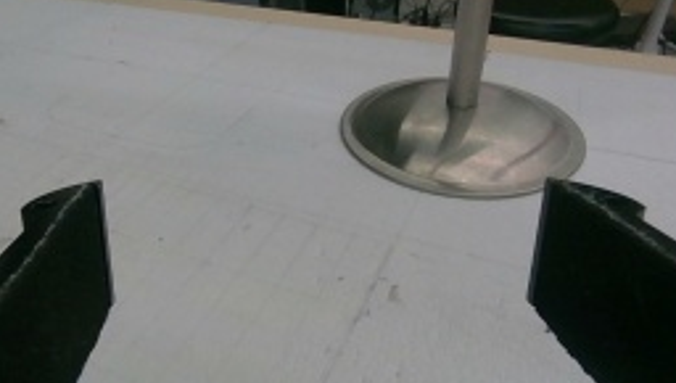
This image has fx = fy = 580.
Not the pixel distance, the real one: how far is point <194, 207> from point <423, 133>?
147 millimetres
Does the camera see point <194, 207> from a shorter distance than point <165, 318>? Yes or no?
No
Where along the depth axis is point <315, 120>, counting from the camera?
389 millimetres
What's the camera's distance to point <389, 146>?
352 millimetres
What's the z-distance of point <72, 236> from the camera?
82 millimetres
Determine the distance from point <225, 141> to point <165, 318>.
151 millimetres
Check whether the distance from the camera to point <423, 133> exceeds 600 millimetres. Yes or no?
No
